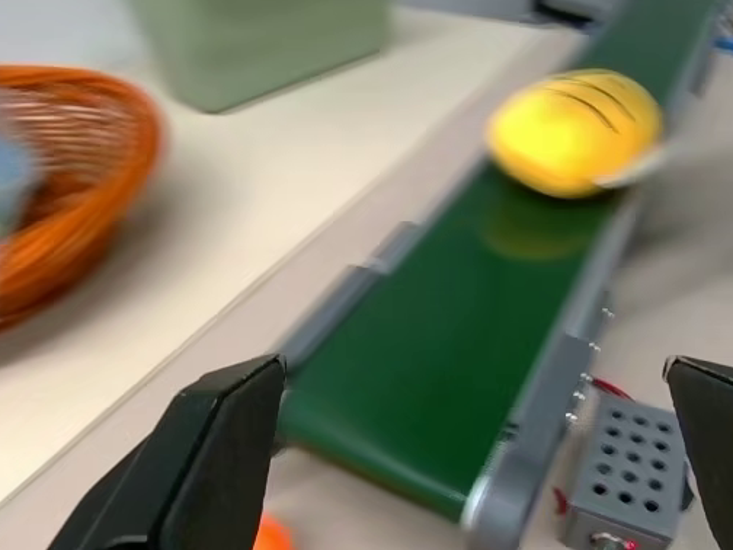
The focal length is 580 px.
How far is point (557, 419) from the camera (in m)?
0.194
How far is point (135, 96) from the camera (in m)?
0.384
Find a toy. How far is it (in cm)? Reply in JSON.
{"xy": [579, 134], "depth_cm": 27.9}
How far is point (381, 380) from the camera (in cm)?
21.5
